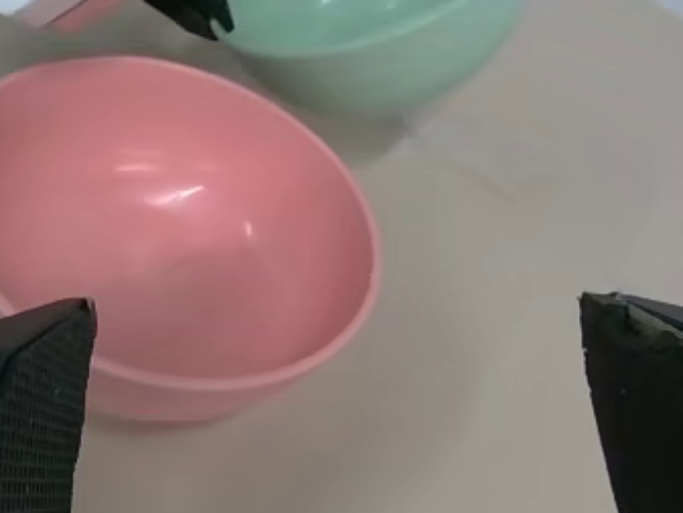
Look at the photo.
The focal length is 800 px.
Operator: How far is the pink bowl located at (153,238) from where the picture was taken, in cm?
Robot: 29 cm
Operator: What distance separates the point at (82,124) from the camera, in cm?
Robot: 27 cm
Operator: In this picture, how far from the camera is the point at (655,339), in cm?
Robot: 9 cm
